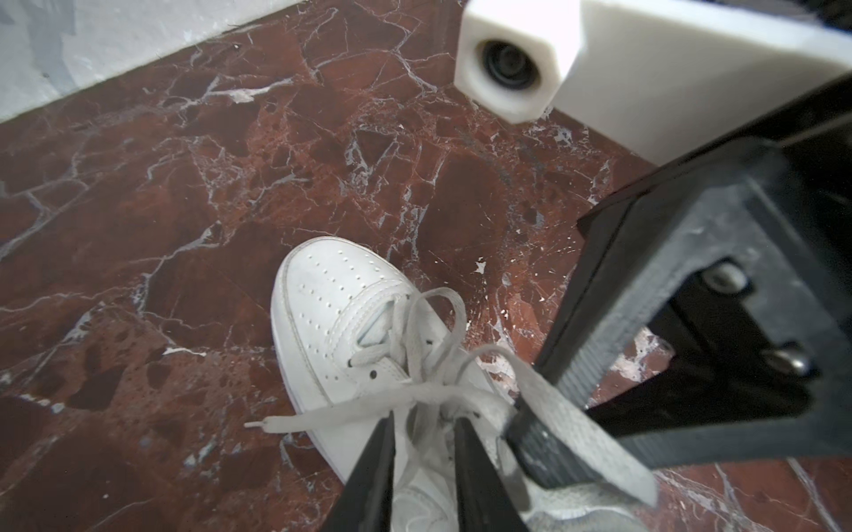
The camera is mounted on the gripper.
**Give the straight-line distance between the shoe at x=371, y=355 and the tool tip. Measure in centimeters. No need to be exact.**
6 cm

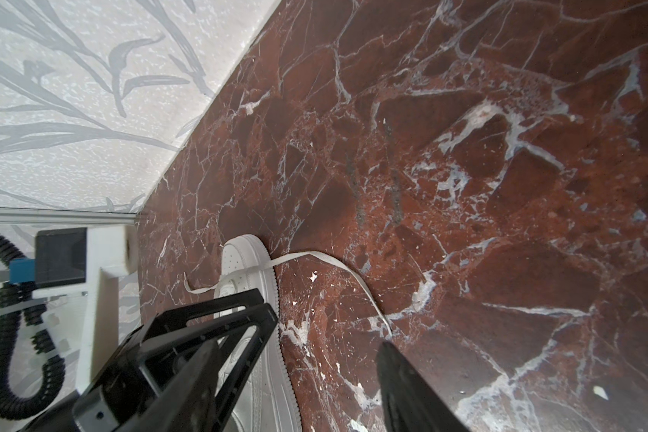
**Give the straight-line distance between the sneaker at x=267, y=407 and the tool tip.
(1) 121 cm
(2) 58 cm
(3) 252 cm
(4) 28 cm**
4

